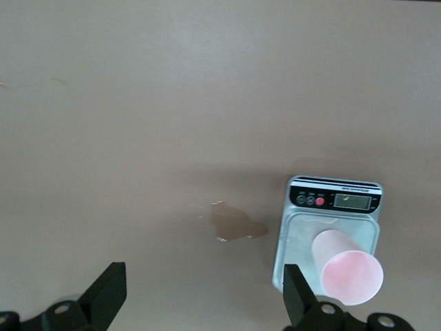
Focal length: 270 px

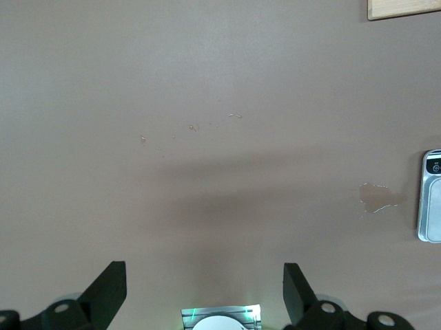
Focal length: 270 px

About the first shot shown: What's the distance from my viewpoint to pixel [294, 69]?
roughly 38.8 cm
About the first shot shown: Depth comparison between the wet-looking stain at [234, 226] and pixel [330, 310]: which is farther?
the wet-looking stain at [234, 226]
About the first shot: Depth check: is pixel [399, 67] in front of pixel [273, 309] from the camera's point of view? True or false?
true
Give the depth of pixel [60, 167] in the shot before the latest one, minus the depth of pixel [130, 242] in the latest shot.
-17.2 cm
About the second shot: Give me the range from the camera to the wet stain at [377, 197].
roughly 56.9 cm
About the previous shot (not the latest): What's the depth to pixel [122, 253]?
roughly 47.3 cm
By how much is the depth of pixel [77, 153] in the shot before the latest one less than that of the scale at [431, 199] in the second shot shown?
10.1 cm
